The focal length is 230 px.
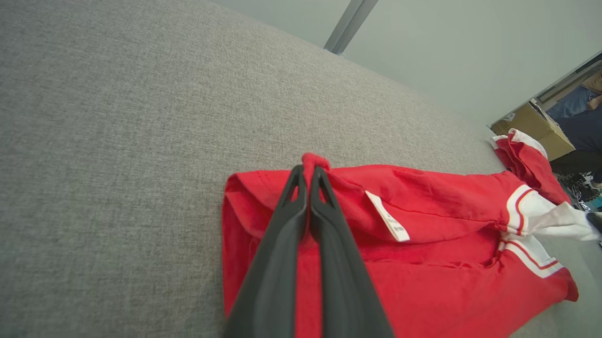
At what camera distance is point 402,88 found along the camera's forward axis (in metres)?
0.37

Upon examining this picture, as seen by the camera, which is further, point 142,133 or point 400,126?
point 400,126

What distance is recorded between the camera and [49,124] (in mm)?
112

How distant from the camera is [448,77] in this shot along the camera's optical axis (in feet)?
2.50

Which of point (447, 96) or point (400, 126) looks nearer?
point (400, 126)

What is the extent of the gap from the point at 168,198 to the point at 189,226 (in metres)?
0.02

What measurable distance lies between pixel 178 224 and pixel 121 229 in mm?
24

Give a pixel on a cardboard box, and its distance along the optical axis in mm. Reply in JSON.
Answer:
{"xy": [534, 122], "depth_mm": 924}

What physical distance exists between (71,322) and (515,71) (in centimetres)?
116.3

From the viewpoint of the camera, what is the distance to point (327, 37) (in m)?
0.61

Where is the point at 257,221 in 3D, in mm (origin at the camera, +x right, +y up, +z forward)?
(-23, -31, 122)

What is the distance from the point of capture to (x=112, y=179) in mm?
114

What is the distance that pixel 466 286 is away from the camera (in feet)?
0.56

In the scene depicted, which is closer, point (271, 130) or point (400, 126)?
point (271, 130)

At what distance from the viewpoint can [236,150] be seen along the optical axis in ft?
0.51

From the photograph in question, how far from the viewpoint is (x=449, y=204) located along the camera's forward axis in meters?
0.19

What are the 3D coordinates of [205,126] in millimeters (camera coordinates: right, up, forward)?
(-64, 25, 155)

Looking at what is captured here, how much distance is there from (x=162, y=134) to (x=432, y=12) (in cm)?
73.0
